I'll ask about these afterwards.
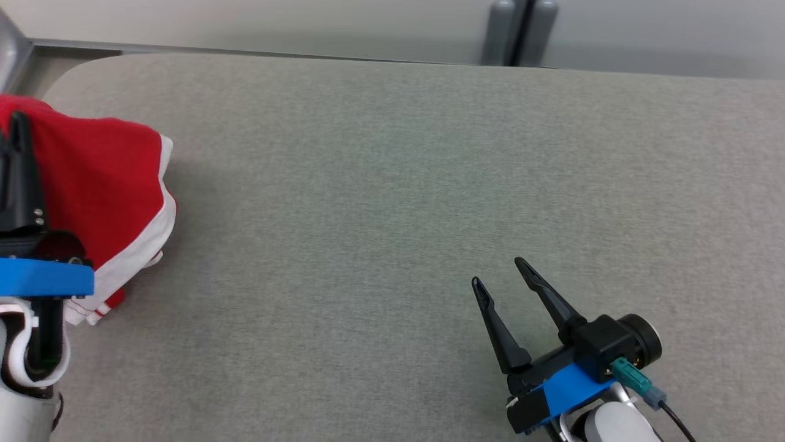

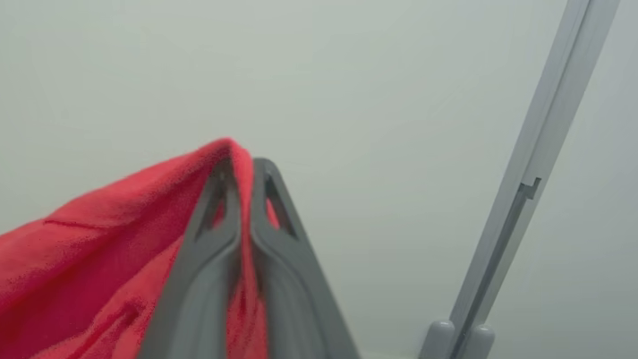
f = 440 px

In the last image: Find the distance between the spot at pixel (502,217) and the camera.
around 713 millimeters
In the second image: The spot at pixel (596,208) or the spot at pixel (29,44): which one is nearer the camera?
the spot at pixel (29,44)
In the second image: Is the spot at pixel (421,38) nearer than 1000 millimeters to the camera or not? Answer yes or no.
yes
